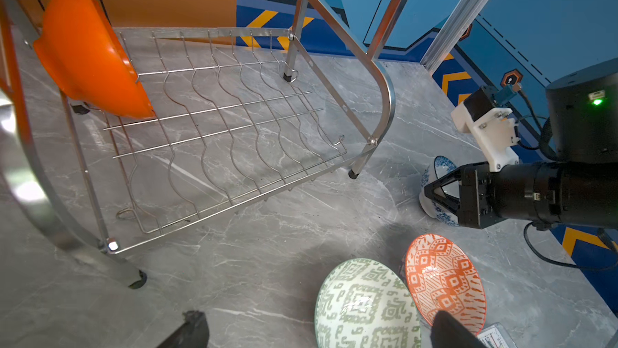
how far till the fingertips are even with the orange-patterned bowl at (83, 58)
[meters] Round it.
about 0.16 meters
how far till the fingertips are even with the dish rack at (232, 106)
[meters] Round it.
about 0.34 meters
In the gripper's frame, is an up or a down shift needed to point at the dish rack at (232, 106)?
up
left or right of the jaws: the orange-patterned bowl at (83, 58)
left
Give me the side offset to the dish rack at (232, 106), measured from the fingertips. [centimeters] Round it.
left 14 centimeters
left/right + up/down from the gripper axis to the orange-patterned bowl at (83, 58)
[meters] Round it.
left 0.19 meters / up 0.09 meters
